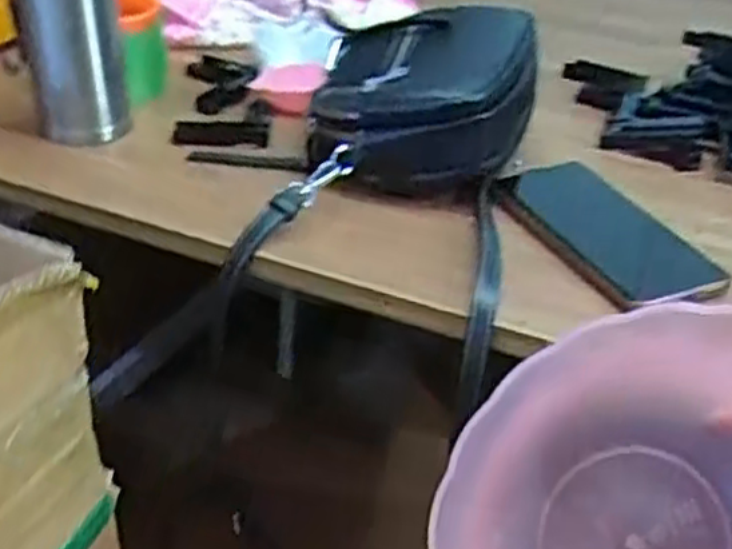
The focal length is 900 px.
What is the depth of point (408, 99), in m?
0.623
